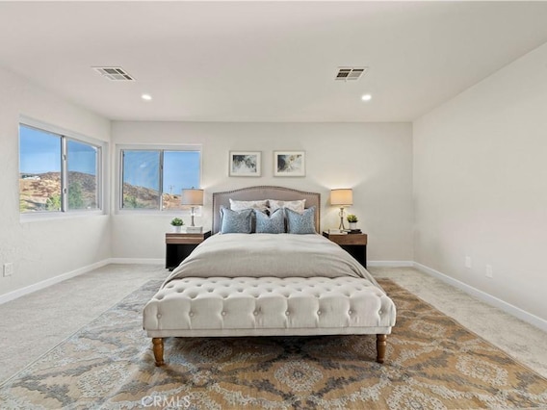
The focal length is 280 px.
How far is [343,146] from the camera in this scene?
189 inches

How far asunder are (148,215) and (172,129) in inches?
60.4

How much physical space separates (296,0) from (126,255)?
4.58 meters

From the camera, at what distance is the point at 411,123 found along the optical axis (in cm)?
477

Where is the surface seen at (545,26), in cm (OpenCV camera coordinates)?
(212, -139, 216)

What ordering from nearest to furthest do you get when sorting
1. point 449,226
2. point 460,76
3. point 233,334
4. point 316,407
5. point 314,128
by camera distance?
point 316,407 → point 233,334 → point 460,76 → point 449,226 → point 314,128

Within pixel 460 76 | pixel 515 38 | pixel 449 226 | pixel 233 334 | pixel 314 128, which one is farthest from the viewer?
pixel 314 128

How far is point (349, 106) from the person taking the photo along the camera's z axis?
3959 millimetres

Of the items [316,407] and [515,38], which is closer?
[316,407]

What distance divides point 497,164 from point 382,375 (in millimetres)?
2536

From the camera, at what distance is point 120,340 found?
2.20 meters

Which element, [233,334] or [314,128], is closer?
[233,334]

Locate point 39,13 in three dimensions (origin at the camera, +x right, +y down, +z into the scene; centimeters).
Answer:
(-170, -139, 207)

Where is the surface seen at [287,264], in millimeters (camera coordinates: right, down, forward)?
(121, 506, 2401)

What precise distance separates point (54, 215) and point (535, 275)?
18.0 ft

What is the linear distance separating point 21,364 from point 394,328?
2.75 meters

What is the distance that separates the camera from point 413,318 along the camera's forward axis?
2.60 metres

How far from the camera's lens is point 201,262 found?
93.8 inches

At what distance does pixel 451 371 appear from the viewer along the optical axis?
1.79 metres

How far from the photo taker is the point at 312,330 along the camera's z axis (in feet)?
6.13

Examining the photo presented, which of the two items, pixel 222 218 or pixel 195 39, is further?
pixel 222 218

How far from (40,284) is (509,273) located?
5.23 m

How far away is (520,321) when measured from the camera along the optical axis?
254 cm
